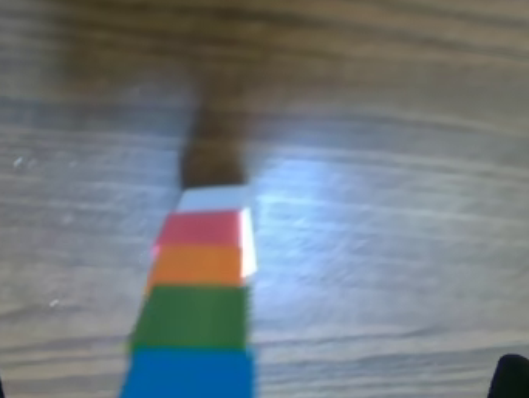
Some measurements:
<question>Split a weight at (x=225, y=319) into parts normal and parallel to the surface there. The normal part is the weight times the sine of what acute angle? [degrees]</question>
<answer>11</answer>
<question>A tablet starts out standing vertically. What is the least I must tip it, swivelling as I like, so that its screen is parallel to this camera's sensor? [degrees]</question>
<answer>70</answer>
